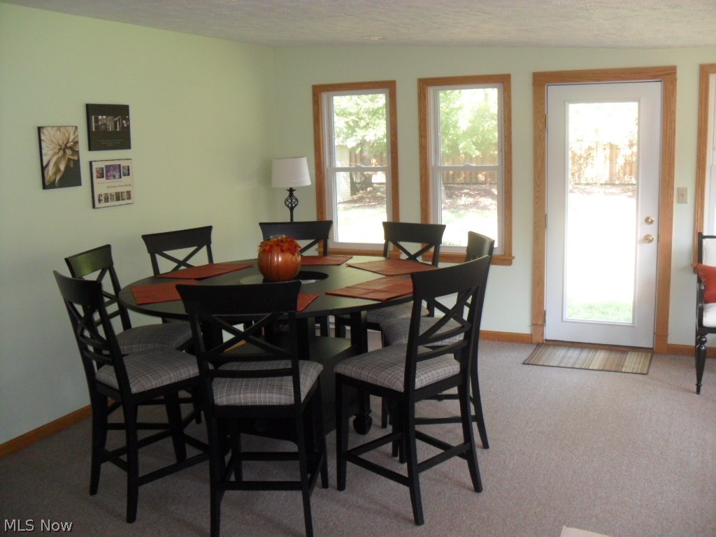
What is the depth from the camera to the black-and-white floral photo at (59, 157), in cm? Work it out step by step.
Opposite edges: (57, 125), (62, 188)
Real size parallel to the image plane ≈ 37.1 cm
Size in pixels = √((62 - 57)² + (188 - 125)²) = 63 px
Focal length ≈ 720 px
Distance from the camera = focal length · real size / size in pixels = 720 · 37.1 / 63 = 424.0 cm
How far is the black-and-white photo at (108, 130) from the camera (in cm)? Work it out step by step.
Opposite edges: (106, 103), (106, 151)
Real size parallel to the image plane ≈ 30.4 cm
Size in pixels = 151 - 103 = 48 px
Distance from the camera = focal length · real size / size in pixels = 720 · 30.4 / 48 = 456.0 cm
